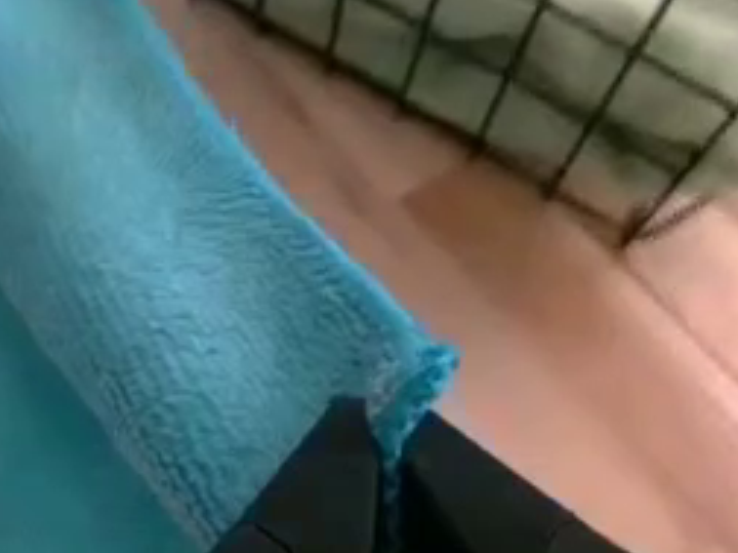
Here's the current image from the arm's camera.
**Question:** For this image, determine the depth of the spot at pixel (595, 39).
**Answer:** 9.4in

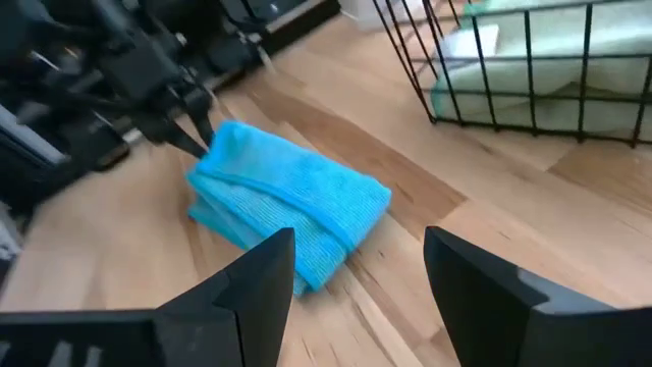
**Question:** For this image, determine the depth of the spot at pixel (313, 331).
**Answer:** 7.5in

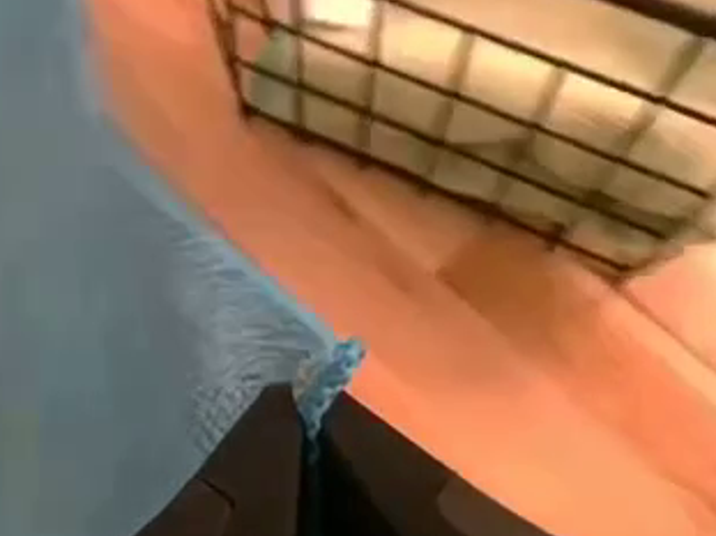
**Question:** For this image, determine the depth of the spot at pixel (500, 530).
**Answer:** 2.6in

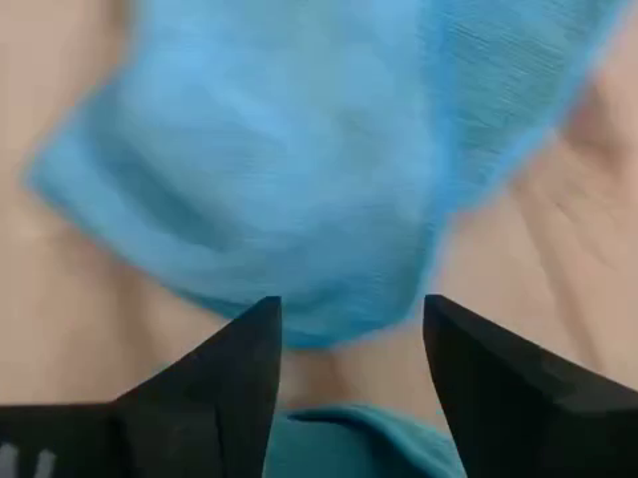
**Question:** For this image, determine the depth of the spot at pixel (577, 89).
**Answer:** 5.5in

